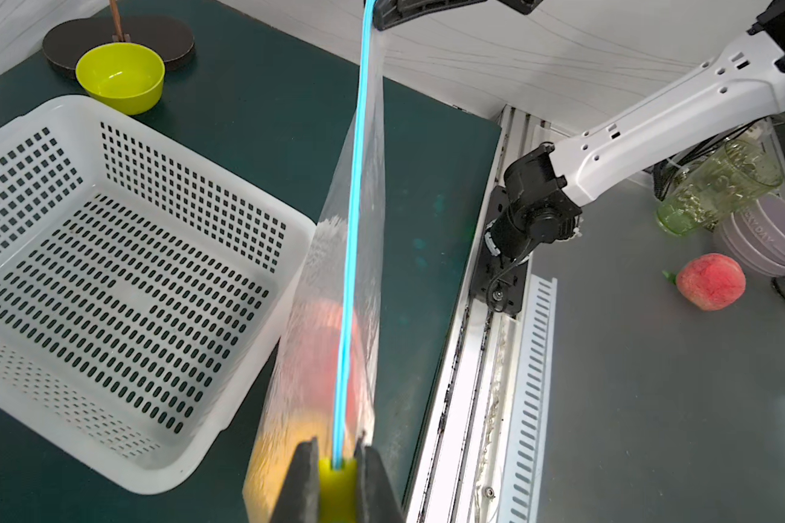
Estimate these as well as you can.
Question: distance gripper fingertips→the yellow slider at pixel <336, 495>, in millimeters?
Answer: 11 mm.

